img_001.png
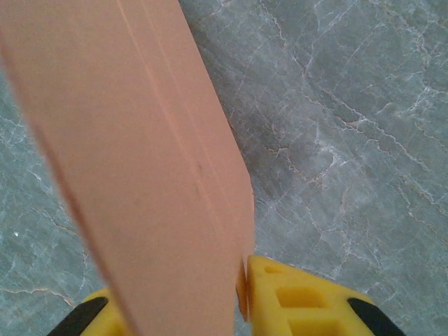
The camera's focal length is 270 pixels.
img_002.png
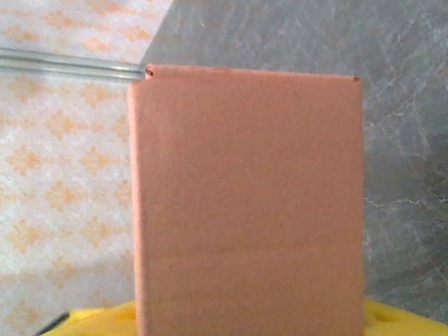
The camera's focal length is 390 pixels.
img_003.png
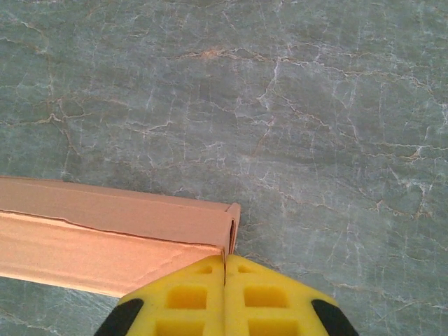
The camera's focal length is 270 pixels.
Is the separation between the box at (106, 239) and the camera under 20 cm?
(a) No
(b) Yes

(b)

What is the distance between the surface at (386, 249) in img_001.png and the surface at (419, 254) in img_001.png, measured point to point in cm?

2.4 cm.

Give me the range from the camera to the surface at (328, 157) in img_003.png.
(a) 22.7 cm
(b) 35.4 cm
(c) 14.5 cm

(a)

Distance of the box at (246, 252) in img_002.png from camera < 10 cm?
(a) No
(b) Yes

(b)

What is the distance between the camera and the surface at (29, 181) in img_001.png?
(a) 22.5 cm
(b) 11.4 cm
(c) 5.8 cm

(a)

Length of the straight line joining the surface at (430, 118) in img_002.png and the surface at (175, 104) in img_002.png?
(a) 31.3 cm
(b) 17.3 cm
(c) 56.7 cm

(b)

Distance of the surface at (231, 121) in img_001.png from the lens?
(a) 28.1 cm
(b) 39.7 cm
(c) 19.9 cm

(c)

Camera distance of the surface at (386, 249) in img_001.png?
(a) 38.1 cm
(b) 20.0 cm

(b)

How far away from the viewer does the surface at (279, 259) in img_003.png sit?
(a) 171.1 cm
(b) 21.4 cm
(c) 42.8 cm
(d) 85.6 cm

(b)

